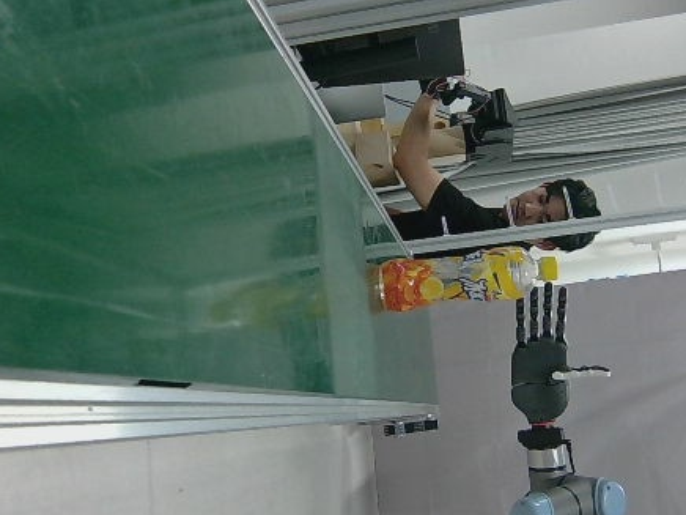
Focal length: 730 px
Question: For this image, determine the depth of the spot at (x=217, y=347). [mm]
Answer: 345 mm or so.

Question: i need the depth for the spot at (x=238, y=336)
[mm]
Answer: It's 375 mm away.

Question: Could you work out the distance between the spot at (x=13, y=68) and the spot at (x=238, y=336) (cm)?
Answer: Somewhere around 19.0 cm.

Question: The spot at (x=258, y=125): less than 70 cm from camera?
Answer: Yes

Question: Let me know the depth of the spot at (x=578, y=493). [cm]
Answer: 127.7 cm or so.

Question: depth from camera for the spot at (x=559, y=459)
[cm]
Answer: 133.8 cm from the camera.

